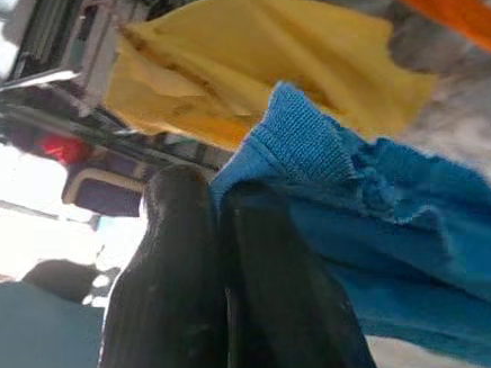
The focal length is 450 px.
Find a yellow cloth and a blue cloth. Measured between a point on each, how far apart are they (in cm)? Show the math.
Yellow cloth: at (196, 73), depth ≈ 76.7 cm
Blue cloth: at (431, 269), depth ≈ 10.2 cm
Gap in the image plane ≈ 17.6 cm
Depth gap = 76.7 - 10.2 = 66.5 cm
Total distance = √(gap in the image plane² + depth gap²) = √(17.6² + 66.5²) = 68.8 cm
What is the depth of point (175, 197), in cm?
7.9
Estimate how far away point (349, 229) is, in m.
0.100
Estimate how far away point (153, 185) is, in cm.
8.5
